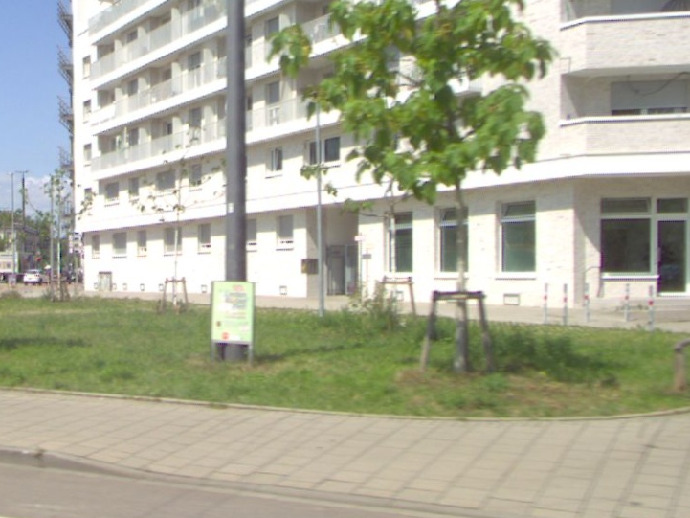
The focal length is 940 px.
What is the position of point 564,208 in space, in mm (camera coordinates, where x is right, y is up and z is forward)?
(6364, 1466, 30959)

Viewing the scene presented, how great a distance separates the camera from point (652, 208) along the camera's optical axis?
31.3 meters

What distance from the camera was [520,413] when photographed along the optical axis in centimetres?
1034

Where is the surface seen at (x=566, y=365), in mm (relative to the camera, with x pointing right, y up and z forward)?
(3020, -1462, 14476)

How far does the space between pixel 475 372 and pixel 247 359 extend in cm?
332

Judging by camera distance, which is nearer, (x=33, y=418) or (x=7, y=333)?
(x=33, y=418)

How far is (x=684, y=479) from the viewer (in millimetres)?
7672

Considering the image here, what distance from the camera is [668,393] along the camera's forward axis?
11.6 m

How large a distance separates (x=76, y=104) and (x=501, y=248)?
3743 centimetres

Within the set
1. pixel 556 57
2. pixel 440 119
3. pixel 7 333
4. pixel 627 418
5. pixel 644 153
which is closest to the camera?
pixel 627 418

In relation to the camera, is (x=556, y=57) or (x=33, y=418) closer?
(x=33, y=418)

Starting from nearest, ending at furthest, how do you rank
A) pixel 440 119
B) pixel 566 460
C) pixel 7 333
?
pixel 566 460 → pixel 440 119 → pixel 7 333

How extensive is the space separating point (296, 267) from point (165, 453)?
3394cm

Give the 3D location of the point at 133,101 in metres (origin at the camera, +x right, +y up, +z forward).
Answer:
(-12.01, 8.70, 52.75)

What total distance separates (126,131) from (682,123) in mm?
33001

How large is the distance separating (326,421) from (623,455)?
271 cm

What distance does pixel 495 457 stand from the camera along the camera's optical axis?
8236 millimetres

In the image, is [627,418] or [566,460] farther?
[627,418]

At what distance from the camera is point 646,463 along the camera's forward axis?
8148 millimetres

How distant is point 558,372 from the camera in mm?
13135

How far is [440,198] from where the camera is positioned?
1100cm

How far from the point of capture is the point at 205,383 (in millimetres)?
11959

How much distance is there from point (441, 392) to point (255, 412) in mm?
2371
